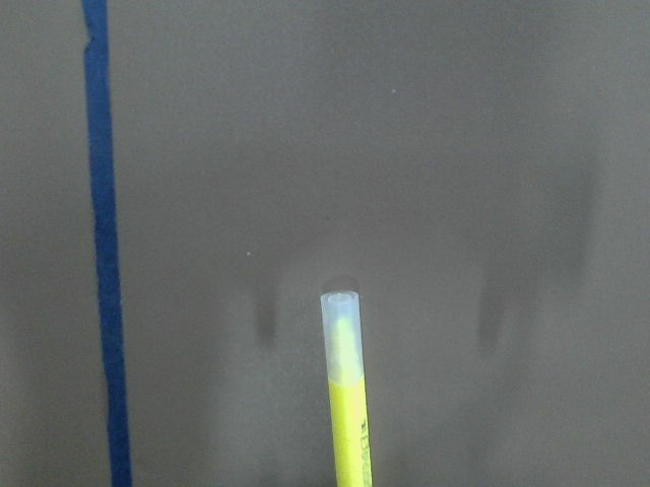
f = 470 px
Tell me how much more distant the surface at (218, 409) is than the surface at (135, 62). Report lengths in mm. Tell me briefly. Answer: Estimated 29 millimetres.
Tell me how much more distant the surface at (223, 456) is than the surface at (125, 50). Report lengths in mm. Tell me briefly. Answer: Estimated 34 millimetres.
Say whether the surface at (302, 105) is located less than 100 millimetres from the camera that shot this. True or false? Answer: false
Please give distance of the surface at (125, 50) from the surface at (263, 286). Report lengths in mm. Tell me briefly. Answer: That's roughly 108 millimetres.
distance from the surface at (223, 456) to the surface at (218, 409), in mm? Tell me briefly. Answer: It's about 24 millimetres.
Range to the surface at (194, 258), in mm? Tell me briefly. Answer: 197 millimetres.
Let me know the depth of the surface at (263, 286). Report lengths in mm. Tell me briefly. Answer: The surface at (263, 286) sits about 198 millimetres away.
